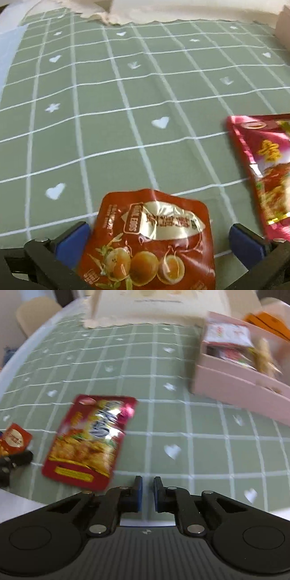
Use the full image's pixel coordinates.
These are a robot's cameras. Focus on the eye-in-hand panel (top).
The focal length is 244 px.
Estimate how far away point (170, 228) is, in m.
0.133
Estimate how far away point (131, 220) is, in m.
0.136
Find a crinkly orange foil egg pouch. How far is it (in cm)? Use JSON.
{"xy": [150, 242], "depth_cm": 12.8}
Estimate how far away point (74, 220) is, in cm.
15.7
